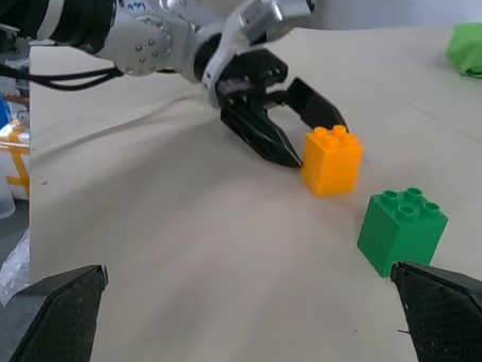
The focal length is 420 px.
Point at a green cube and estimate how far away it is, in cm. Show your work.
Location: (404, 225)
Edges: (383, 275), (417, 188)
Apparent size = sqrt((417 - 383)^2 + (275 - 188)^2) = 93 px
Physical size: about 5.5 cm
Depth = focal length * physical size / apparent size = 420 * 5.5 / 93 = 24.8 cm
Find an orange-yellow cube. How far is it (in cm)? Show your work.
Location: (334, 153)
Edges: (325, 195), (338, 126)
Apparent size = sqrt((338 - 325)^2 + (195 - 126)^2) = 70 px
Physical size: about 5.0 cm
Depth = focal length * physical size / apparent size = 420 * 5.0 / 70 = 30.0 cm
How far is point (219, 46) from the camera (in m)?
0.35
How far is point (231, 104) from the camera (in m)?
0.35
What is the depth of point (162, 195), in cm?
31.0
